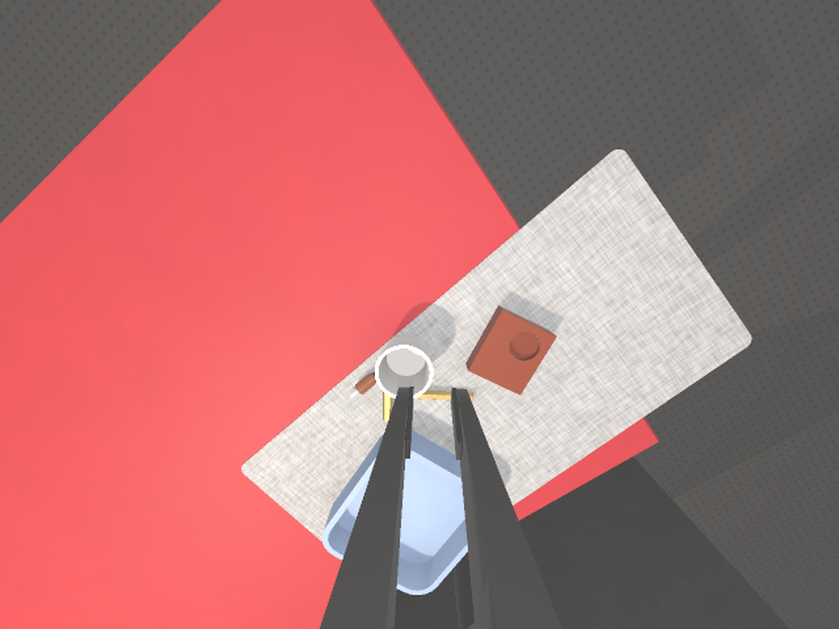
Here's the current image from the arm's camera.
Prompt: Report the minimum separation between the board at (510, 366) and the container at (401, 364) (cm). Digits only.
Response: 3

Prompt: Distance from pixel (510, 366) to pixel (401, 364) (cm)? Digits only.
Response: 10

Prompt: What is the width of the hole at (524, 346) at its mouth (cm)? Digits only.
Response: 3

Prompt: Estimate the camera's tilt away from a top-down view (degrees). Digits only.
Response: 14

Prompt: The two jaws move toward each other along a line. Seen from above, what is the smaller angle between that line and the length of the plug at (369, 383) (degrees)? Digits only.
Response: 43

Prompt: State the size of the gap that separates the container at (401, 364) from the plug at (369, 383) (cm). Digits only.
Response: 1

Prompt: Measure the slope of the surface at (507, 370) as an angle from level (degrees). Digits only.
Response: 0

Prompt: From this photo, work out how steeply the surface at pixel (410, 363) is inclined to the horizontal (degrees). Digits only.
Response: 0

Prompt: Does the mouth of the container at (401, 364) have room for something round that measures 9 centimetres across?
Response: No.

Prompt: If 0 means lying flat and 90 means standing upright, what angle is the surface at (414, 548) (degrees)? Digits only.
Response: 0

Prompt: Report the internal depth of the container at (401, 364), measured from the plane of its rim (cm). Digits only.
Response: 3

